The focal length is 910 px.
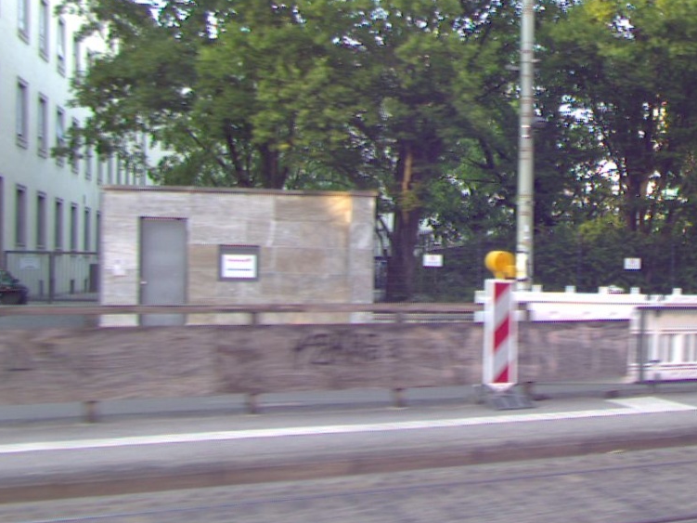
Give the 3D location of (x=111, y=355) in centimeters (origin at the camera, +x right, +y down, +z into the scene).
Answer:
(-204, 81, 856)

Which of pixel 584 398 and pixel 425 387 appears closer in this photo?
pixel 584 398

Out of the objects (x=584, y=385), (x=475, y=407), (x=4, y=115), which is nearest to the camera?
(x=475, y=407)

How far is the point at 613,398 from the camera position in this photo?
8.71 m

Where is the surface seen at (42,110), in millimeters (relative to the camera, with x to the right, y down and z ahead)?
(-13466, -6524, 44072)

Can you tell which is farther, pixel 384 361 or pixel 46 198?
pixel 46 198

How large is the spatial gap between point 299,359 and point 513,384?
2.18 metres

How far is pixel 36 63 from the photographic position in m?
43.1

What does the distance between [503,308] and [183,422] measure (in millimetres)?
3381

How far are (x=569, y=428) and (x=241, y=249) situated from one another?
1391 cm

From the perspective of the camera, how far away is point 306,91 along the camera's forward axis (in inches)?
757

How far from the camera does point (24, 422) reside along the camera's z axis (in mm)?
8242

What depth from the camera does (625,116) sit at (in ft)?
68.5

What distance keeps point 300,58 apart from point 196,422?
525 inches

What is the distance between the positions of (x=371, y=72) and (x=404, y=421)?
518 inches

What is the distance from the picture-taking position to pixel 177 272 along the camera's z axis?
20584mm

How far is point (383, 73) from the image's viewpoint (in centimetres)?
2031

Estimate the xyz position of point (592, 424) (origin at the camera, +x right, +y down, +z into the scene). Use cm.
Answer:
(207, 133, 753)

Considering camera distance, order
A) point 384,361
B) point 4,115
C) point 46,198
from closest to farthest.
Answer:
1. point 384,361
2. point 4,115
3. point 46,198

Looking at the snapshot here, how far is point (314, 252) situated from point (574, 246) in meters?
6.32

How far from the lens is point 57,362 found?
8442 millimetres

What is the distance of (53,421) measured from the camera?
27.0 feet

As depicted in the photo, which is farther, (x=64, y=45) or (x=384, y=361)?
(x=64, y=45)
